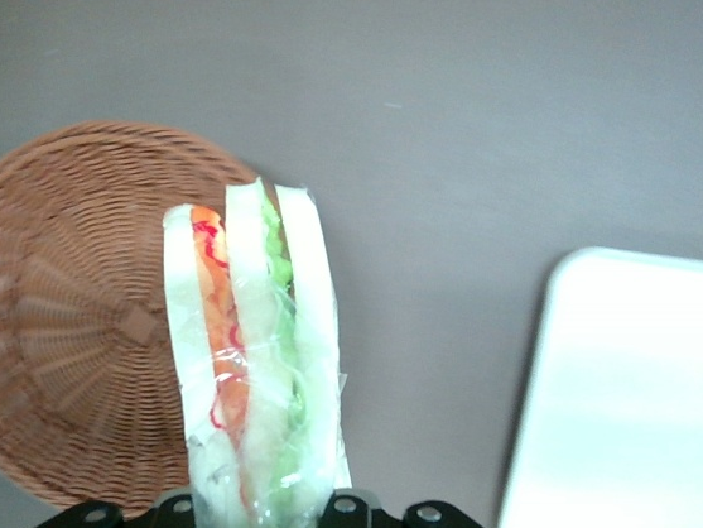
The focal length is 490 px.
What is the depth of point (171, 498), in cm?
12.0
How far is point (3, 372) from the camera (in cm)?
38.7
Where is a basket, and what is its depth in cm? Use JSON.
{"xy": [51, 340], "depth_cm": 39.4}
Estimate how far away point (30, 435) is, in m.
0.384
